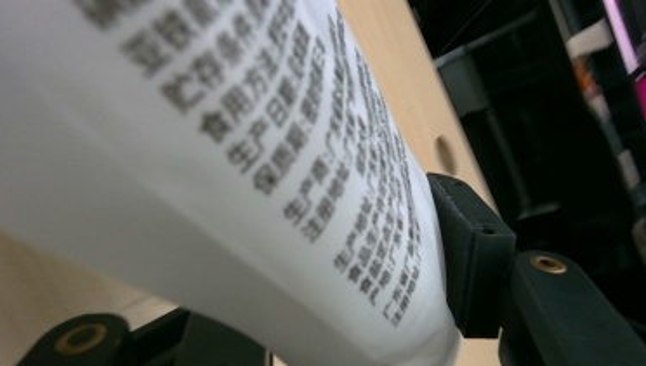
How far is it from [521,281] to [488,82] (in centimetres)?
161.9

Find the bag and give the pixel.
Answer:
[230,162]

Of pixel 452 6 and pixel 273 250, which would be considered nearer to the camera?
pixel 273 250

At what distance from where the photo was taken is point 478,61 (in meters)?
1.547

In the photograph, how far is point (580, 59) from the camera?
1261 mm

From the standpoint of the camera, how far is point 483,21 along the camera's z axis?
5.084 feet

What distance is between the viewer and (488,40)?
1.499m

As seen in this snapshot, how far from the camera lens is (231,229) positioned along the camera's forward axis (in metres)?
0.046

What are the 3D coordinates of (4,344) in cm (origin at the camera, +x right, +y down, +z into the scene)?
(-9.8, 5.0, 11.9)

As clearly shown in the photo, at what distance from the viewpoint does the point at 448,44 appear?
1662 millimetres

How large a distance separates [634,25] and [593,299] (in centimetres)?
181.3

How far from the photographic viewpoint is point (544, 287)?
6.7 cm

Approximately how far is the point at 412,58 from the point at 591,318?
410mm

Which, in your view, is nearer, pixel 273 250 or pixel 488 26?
pixel 273 250

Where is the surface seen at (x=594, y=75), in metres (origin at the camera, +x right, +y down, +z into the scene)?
(0.937, -0.371, 1.254)

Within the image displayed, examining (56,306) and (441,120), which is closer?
(56,306)

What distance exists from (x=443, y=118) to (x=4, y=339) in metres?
0.435

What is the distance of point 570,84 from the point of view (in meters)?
1.163
